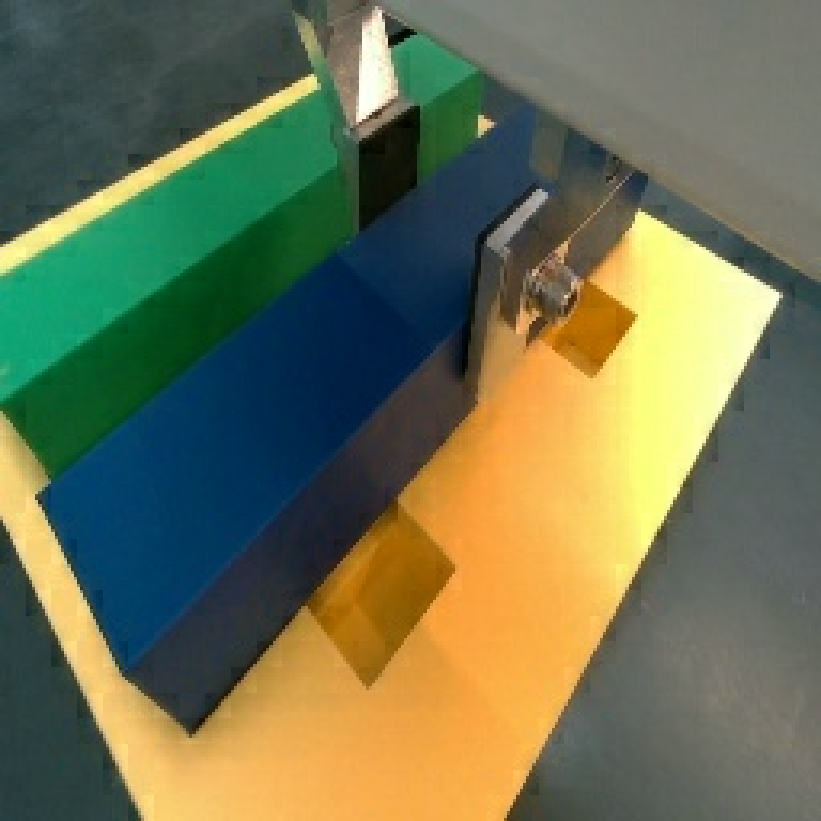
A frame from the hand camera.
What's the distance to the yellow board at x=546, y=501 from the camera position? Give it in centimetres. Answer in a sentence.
The yellow board at x=546, y=501 is at a depth of 14.3cm.
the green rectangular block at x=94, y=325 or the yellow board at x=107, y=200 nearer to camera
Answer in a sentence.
The nearer to the camera, of the green rectangular block at x=94, y=325 and the yellow board at x=107, y=200, is the green rectangular block.
